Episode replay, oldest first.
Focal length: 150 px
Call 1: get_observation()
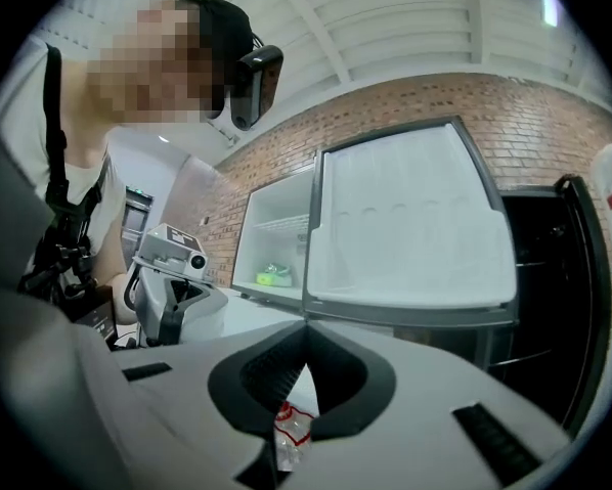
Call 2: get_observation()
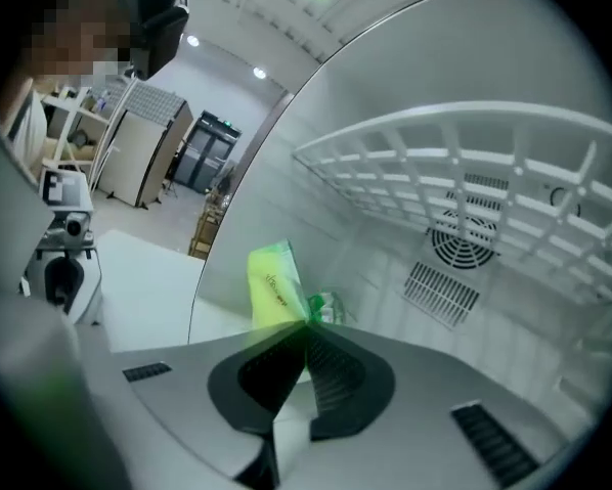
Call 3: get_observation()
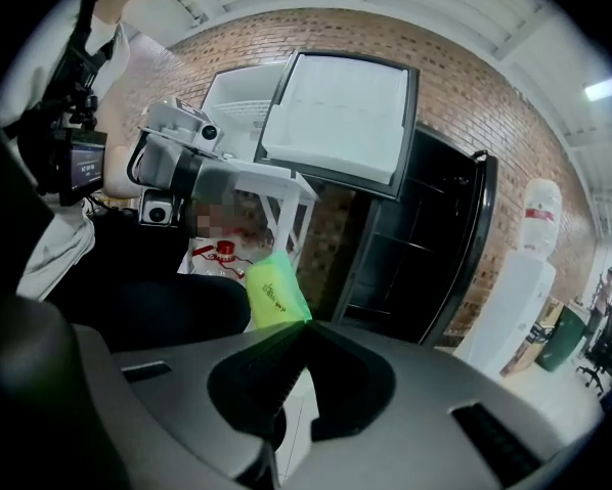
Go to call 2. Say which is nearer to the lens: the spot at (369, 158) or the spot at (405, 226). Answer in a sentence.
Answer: Of the spot at (369, 158) and the spot at (405, 226), the lower depth value goes to the spot at (369, 158).
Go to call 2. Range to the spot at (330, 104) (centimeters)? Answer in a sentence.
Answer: Relative to the camera, the spot at (330, 104) sits at a depth of 21.3 cm.
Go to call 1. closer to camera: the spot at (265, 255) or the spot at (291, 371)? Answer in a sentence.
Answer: Of the spot at (291, 371) and the spot at (265, 255), the one nearer the lens is the spot at (291, 371).
